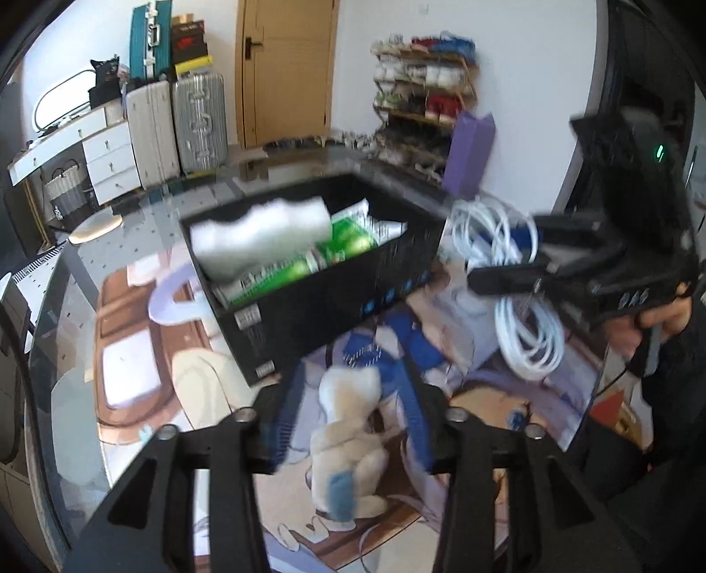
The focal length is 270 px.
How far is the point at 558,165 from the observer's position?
1.024 metres

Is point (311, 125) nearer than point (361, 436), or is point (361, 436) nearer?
point (361, 436)

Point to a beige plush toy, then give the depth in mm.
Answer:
(348, 441), 119 mm

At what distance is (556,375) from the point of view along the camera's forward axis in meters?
0.182

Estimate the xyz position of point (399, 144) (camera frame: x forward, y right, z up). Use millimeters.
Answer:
(1576, 315, 977)

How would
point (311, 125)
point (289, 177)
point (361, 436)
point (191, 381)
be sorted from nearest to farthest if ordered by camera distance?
point (361, 436) < point (191, 381) < point (289, 177) < point (311, 125)

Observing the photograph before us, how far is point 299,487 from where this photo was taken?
122 mm

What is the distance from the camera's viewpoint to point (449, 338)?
8.21 inches

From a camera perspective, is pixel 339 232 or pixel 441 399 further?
pixel 339 232

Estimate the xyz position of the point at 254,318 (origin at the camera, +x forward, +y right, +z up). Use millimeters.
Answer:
(129, -49, -13)

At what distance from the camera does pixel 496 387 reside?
0.578 feet

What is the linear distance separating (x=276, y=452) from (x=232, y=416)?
0.019 metres

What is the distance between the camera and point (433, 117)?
1281mm

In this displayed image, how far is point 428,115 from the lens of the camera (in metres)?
1.298

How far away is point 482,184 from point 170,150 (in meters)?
2.012

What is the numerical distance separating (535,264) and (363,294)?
0.109 m

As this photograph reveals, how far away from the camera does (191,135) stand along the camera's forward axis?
4.242ft

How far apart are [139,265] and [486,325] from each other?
37.2cm
